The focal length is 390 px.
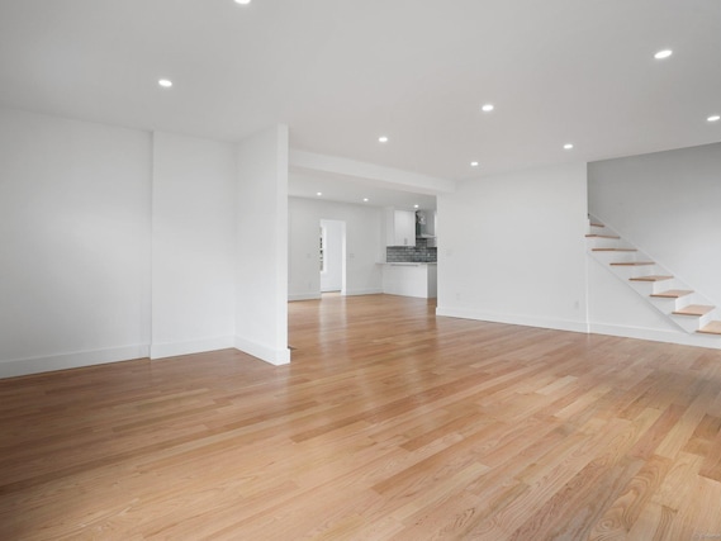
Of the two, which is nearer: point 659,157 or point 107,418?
point 107,418

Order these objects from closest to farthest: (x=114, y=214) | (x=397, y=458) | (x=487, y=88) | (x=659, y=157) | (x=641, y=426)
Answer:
1. (x=397, y=458)
2. (x=641, y=426)
3. (x=487, y=88)
4. (x=114, y=214)
5. (x=659, y=157)

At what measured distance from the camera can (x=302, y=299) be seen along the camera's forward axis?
9.85 m

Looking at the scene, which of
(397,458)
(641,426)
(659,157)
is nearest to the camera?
(397,458)

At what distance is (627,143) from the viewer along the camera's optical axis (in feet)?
15.3

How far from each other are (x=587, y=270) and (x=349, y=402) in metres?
4.34

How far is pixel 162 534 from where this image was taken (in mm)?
1477

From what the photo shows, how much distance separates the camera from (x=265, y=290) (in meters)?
4.12

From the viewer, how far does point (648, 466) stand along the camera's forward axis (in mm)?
2014

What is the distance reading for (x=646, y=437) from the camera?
7.68 feet

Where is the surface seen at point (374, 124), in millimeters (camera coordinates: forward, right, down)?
(3972, 141, -1485)

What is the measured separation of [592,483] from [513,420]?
28.8 inches

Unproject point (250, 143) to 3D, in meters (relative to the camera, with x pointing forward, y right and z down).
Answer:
(4.41, -1.26, -1.44)

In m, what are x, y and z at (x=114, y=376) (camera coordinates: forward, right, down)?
(3.52, -2.25, 0.97)

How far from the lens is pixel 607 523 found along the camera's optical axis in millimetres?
1565

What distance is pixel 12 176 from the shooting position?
3518 mm

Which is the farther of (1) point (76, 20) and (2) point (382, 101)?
(2) point (382, 101)

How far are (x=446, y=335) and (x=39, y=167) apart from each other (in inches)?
196

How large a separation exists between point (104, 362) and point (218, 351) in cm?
112

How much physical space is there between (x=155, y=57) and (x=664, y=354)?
5.57 m

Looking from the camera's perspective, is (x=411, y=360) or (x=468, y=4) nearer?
(x=468, y=4)

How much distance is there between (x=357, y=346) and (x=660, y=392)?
9.61 feet

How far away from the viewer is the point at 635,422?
256 cm
